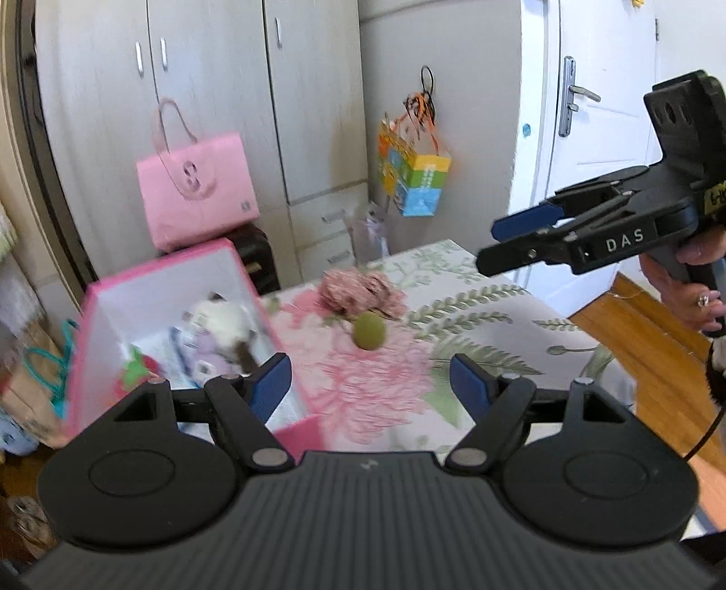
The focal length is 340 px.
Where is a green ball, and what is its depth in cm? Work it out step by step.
Pixel: (369, 328)
Edges: (369, 311), (369, 350)
Apparent size = 350 − 311 = 39 px
Physical size ≈ 4.7 cm
Depth = focal length × physical size ÷ apparent size = 340 × 4.7 ÷ 39 = 41.0 cm
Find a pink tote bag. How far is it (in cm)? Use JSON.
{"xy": [198, 193], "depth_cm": 81.6}
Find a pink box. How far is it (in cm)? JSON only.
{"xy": [134, 304], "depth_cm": 36.6}
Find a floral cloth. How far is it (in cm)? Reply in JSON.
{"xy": [389, 398], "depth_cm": 33.9}
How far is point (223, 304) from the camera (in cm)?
36.7
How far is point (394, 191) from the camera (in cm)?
98.7
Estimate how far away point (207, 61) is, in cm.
74.0
